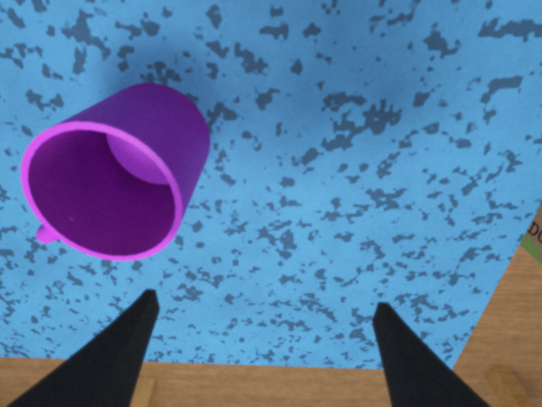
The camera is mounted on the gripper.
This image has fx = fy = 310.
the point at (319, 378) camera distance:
173cm
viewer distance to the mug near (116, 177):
20cm
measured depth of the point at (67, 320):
30cm
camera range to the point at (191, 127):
17cm
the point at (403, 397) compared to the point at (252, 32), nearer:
the point at (403, 397)
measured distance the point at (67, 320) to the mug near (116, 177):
19cm
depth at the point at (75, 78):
18cm
